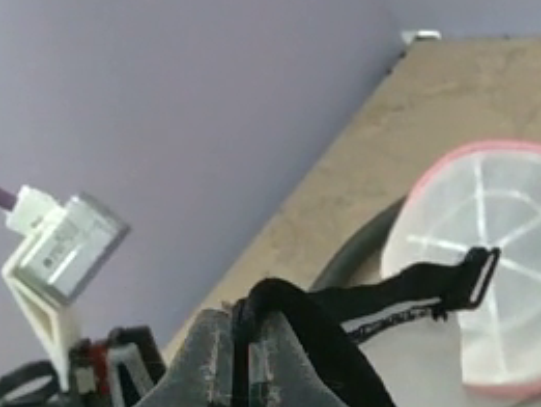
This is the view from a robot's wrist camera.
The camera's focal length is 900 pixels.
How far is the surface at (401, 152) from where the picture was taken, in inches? 34.8 inches
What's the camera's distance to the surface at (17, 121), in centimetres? 79.6 centimetres
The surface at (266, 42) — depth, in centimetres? 95.9 centimetres
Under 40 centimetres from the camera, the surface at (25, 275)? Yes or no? Yes
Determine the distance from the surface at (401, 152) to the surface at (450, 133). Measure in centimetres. 5.2 centimetres
